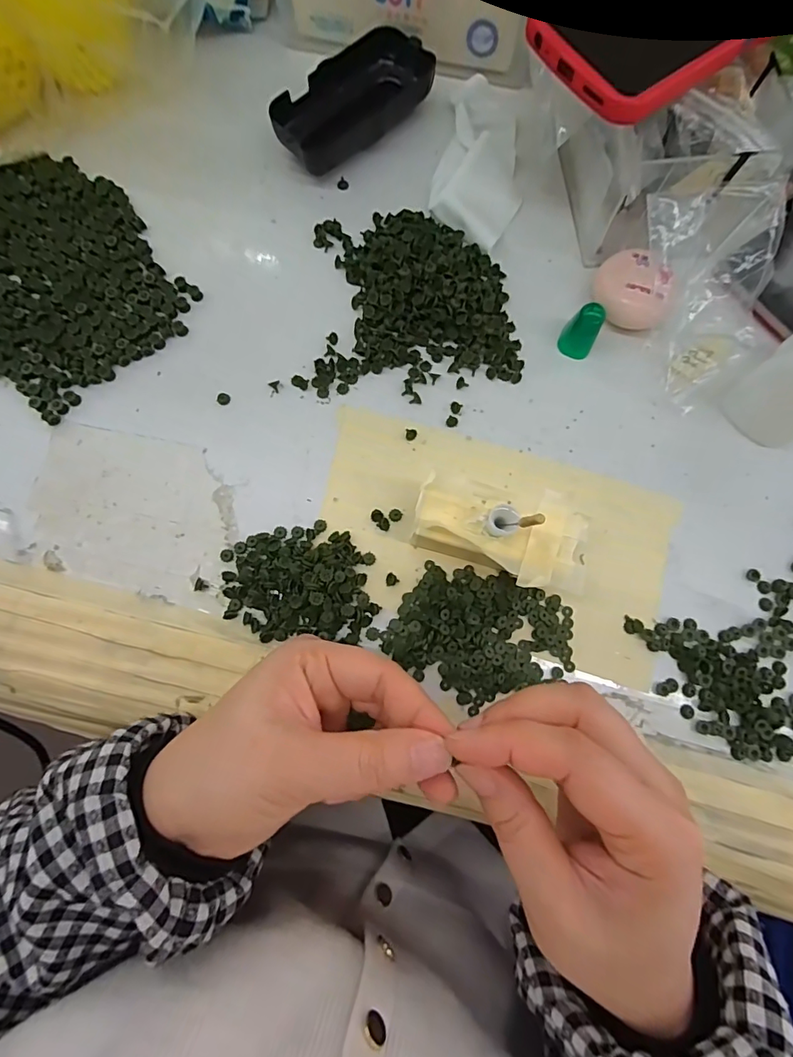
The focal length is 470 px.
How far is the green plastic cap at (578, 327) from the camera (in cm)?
27.7
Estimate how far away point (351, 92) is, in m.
0.296
